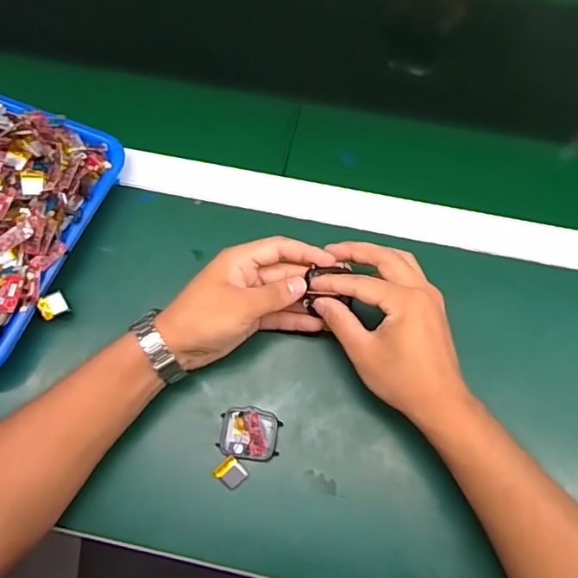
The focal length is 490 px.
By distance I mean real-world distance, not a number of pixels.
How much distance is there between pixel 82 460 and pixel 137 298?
153mm

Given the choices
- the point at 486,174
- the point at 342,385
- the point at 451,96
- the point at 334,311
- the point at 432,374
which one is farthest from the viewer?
the point at 451,96

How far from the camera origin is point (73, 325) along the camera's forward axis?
17.34 inches

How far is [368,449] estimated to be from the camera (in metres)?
0.392

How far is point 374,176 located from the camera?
0.835m

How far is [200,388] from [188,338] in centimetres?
6.2

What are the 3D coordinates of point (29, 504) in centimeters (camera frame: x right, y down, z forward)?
(-17.7, 14.7, 33.7)

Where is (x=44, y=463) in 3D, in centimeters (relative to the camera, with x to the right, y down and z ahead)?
(-16.7, 12.0, 33.9)

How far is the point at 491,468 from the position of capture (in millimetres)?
321

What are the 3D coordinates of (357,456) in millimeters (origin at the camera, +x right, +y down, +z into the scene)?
(54, 132, 390)

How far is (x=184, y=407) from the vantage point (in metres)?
0.395

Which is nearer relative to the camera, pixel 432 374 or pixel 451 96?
pixel 432 374

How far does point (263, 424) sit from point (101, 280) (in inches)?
7.76

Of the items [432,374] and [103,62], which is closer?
[432,374]

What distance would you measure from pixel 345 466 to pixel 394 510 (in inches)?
1.89

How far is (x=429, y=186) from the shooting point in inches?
31.88

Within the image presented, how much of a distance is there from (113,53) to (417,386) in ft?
3.867

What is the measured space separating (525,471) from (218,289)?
0.241 m

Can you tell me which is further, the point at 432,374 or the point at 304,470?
the point at 304,470

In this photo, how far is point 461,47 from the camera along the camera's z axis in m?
0.949

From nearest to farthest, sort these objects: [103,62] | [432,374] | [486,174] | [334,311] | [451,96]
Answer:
[432,374] < [334,311] < [486,174] < [451,96] < [103,62]

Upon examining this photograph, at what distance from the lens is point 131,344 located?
36.0 cm

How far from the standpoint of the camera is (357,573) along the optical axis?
366 mm
